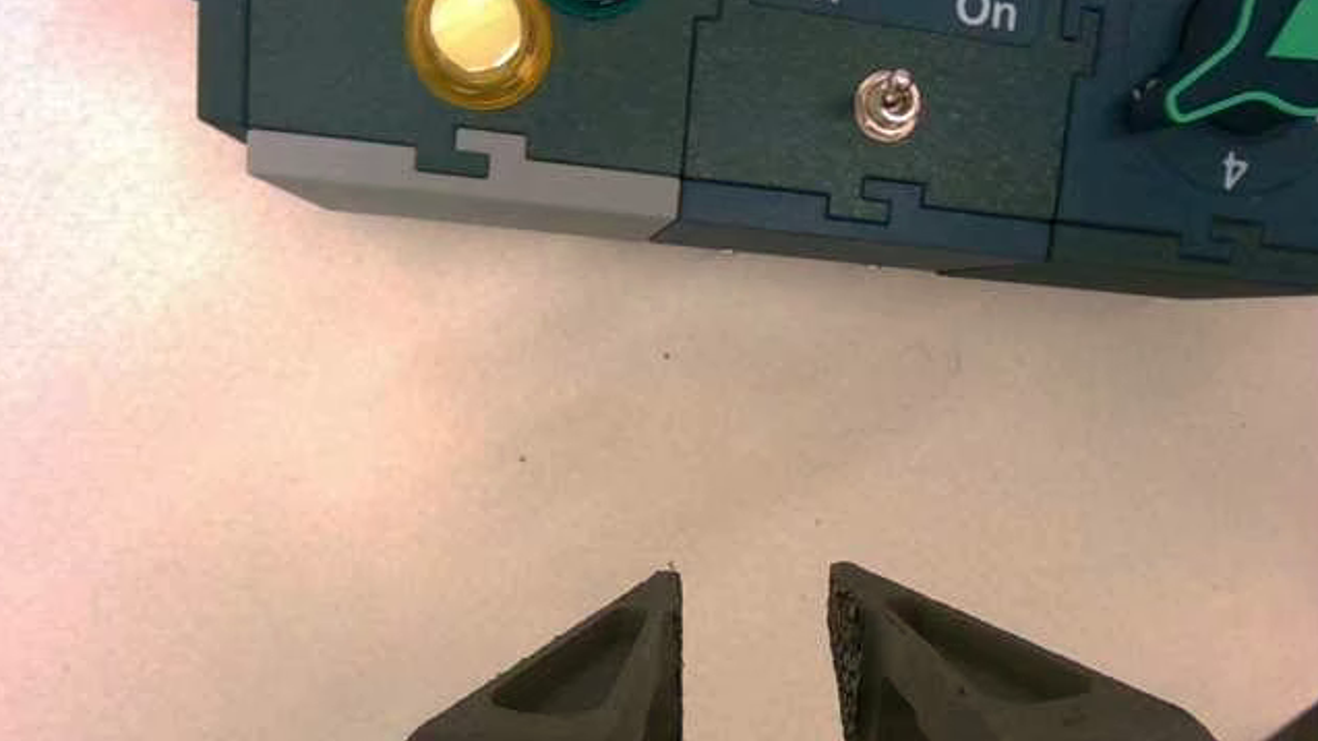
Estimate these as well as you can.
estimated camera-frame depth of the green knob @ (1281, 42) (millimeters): 219
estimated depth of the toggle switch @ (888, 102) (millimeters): 225
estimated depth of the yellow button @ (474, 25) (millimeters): 200
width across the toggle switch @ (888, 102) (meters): 0.018
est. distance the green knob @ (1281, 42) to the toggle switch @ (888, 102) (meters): 0.097
